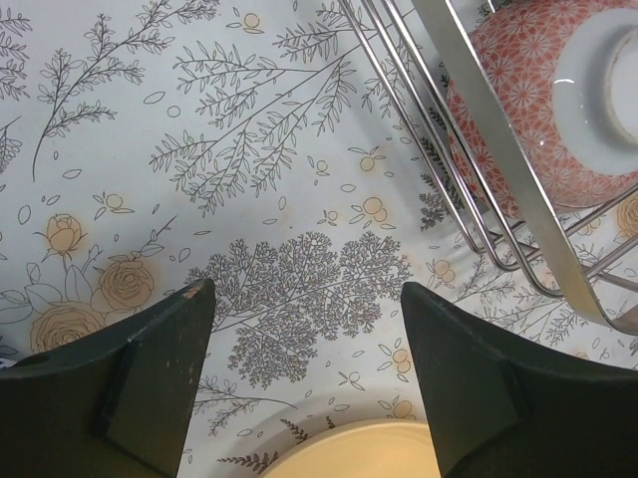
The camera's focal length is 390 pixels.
gripper to the rack at (x=574, y=278): go left or go right?
Answer:
right
